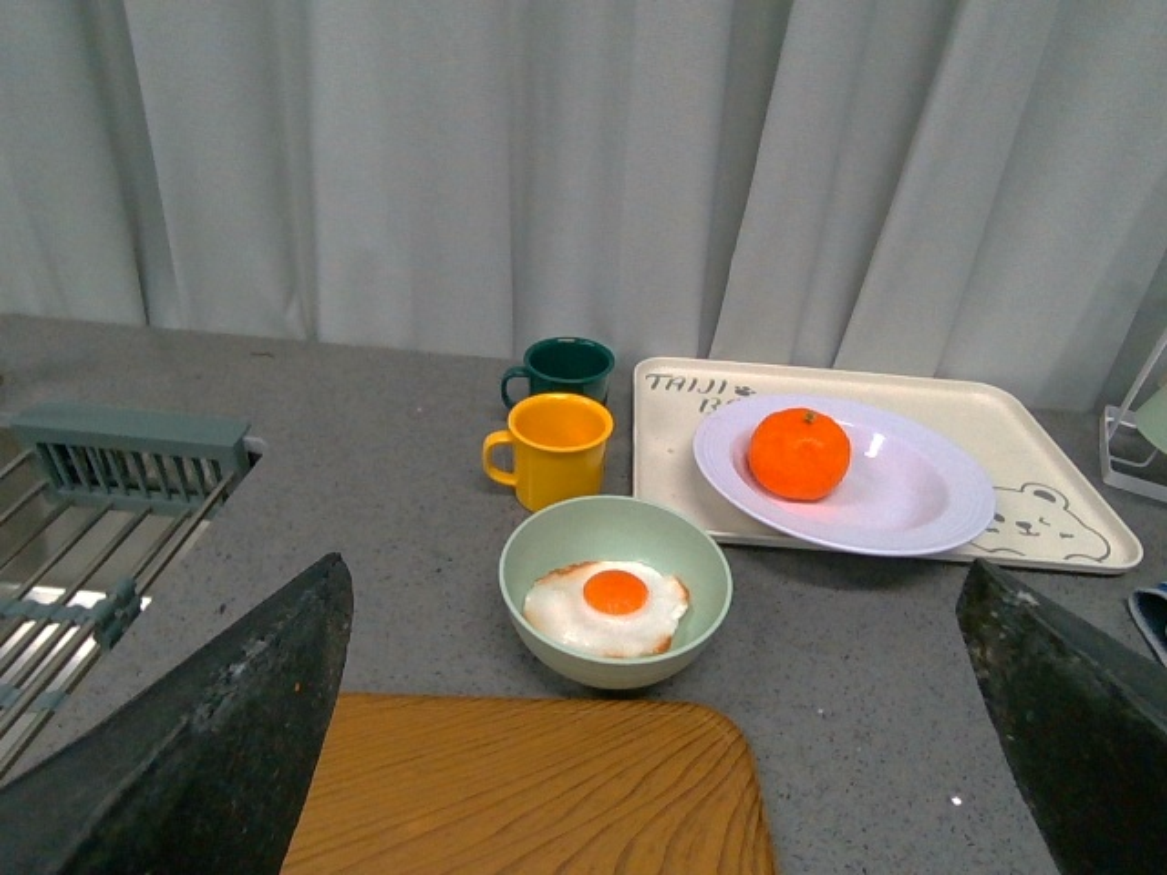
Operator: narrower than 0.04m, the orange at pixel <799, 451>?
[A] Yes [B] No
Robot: [B] No
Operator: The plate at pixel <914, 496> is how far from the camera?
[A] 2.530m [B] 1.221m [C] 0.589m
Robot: [C] 0.589m
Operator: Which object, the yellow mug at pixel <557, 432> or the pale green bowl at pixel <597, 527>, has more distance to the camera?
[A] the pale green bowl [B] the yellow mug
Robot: [B] the yellow mug
